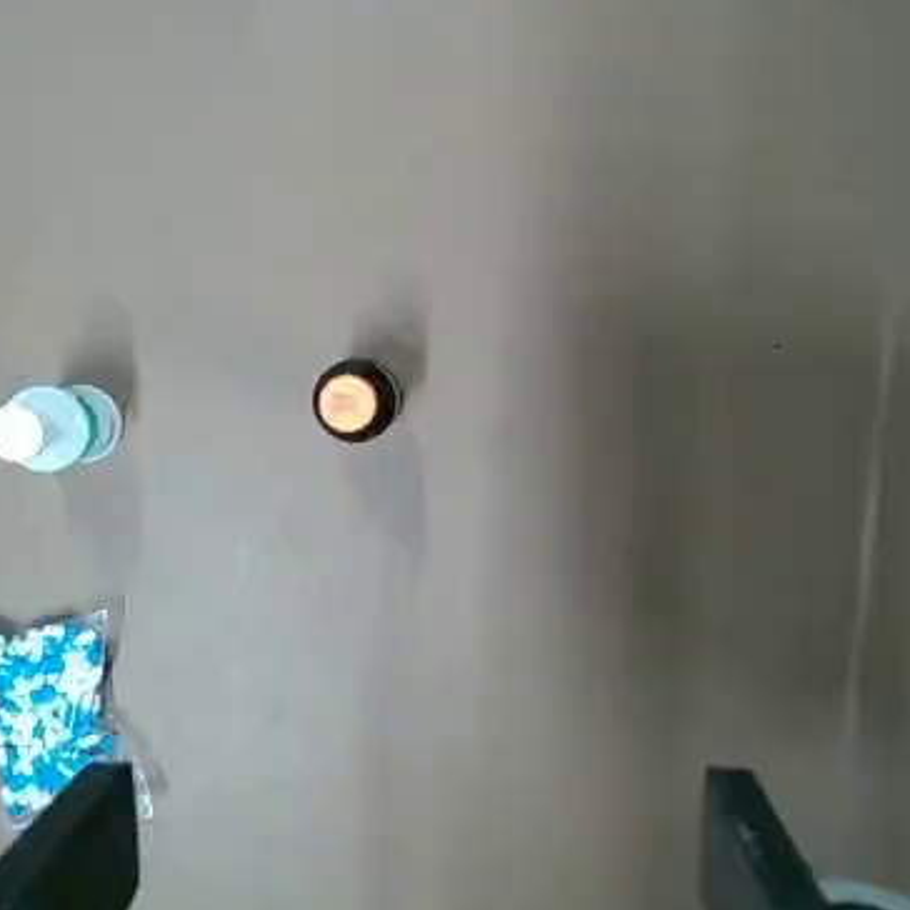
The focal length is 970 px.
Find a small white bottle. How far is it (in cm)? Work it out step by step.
Position in the image: (48, 431)
Edge pixels: (53, 388), (53, 471)
Span in pixels = 471 - 388 = 83 px
Actual span ~ 4.4 cm
Distance = focal length * actual span / span in pixels = 970 * 4.4 / 83 = 51.4 cm
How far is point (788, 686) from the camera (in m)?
0.615
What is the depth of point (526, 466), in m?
0.597
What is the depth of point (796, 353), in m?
0.596
